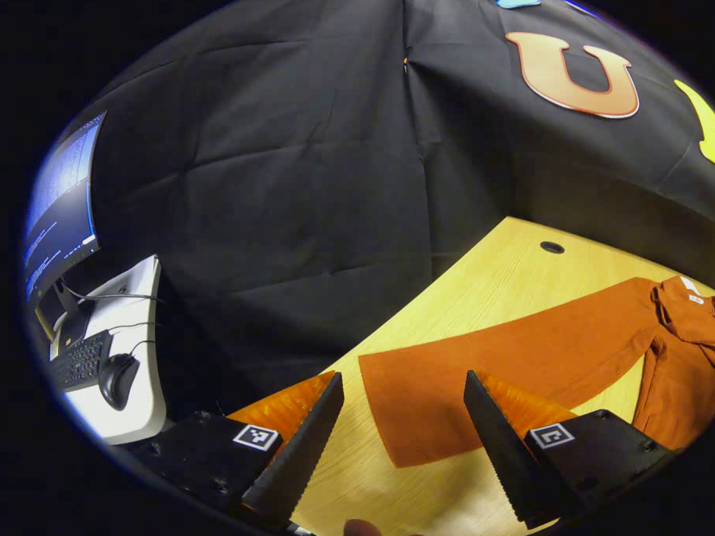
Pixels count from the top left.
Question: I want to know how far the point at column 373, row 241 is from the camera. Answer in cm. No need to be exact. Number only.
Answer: 62

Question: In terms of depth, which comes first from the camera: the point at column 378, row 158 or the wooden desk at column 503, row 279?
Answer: wooden desk at column 503, row 279

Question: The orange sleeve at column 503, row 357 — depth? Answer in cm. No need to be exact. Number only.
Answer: 20

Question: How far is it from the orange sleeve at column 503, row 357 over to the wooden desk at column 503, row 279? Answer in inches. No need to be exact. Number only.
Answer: 7

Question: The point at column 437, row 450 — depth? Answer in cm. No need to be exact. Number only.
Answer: 13

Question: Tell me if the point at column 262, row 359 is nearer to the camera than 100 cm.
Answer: Yes

